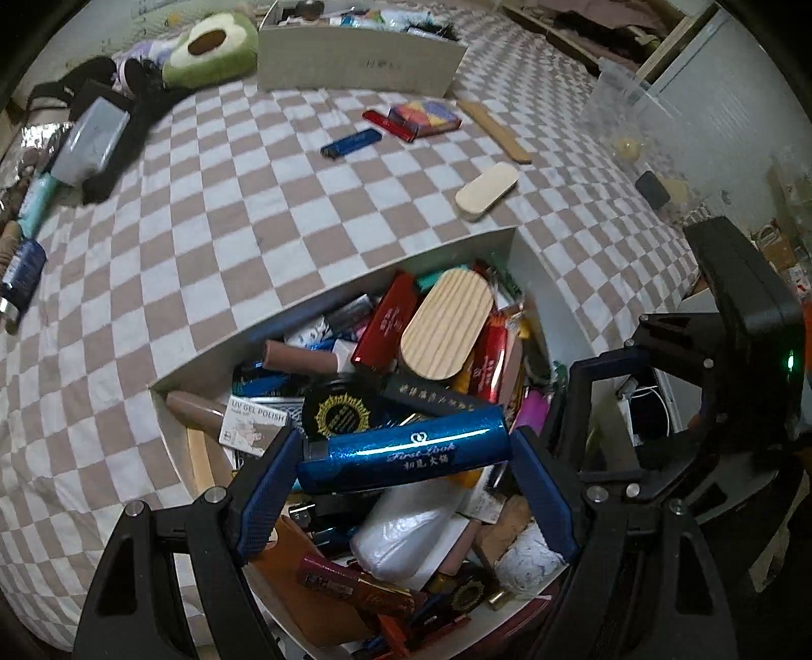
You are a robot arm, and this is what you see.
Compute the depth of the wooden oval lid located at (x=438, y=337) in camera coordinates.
I'd estimate 201 mm.

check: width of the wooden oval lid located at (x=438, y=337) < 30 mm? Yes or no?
No

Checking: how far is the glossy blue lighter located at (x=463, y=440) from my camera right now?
I'd say 113 mm.

